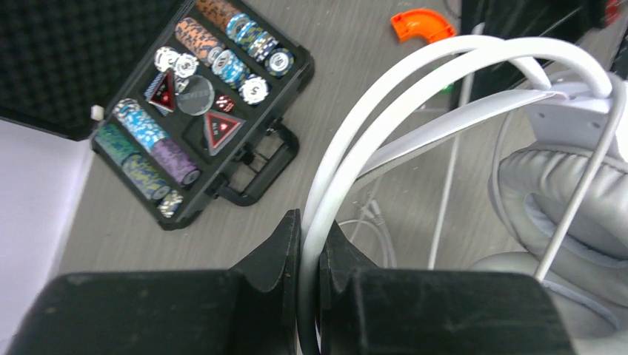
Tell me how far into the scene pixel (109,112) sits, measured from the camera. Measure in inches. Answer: 19.7 in.
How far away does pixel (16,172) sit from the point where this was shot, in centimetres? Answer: 49.5 cm.
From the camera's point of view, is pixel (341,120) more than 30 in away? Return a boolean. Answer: False
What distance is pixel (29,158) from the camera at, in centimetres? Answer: 50.6 cm.
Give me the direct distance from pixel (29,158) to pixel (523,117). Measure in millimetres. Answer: 734 mm.
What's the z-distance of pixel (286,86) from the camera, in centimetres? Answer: 43.7 cm.
